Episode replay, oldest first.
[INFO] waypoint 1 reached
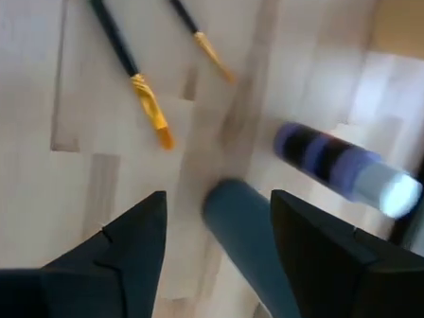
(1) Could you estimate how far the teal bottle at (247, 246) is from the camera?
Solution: Approximately 19.2 cm.
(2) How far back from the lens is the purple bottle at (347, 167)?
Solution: Looks like 19.0 cm.
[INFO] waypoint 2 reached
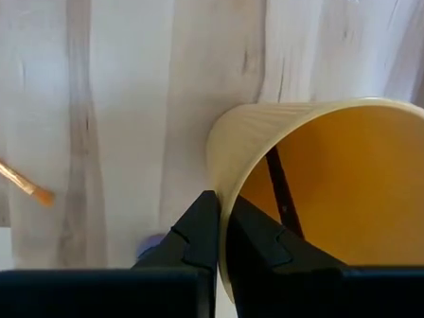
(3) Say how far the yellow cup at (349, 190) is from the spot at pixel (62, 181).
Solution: About 15.4 cm apart.
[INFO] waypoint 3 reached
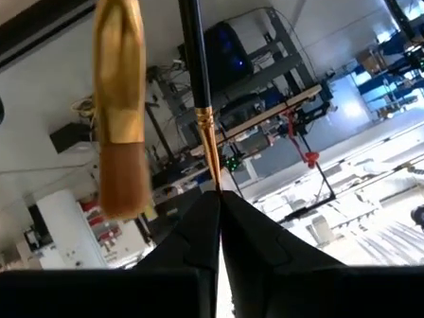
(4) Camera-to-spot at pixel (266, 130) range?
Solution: Depth: 322.5 cm.
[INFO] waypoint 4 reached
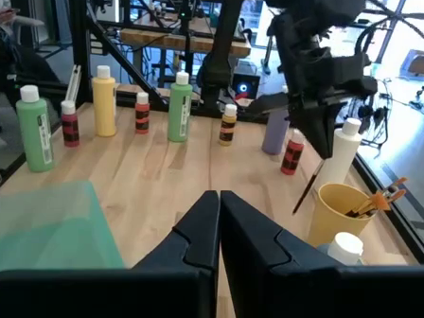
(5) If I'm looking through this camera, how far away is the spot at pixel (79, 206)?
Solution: Roughly 48.4 cm.
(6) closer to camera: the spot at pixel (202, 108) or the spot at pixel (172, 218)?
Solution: The spot at pixel (172, 218) is closer to the camera.
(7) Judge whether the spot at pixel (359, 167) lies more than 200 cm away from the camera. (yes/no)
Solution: no
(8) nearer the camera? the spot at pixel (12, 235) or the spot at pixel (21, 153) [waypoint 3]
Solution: It's the spot at pixel (21, 153).
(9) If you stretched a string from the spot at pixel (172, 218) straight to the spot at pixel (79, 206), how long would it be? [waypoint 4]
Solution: About 15.2 cm, straight-line.
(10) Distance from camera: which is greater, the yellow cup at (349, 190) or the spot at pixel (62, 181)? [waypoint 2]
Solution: Farther: the spot at pixel (62, 181)
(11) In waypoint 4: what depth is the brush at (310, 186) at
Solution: Close to 54.5 cm.
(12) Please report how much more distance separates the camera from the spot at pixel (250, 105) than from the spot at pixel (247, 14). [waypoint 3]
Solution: The gap is 73.7 cm.
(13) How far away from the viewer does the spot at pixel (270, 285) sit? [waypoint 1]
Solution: Approximately 16.9 cm.
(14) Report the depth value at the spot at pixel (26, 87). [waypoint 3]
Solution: 198.5 cm.
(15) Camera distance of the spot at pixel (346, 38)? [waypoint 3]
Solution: About 420.0 cm.
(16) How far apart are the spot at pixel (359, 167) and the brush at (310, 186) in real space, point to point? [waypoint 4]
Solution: About 27.1 cm apart.
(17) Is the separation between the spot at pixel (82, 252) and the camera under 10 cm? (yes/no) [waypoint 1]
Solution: yes
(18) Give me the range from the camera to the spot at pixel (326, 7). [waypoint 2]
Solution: Roughly 18.3 cm from the viewpoint.
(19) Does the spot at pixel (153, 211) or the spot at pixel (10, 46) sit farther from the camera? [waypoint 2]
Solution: Probably the spot at pixel (153, 211).
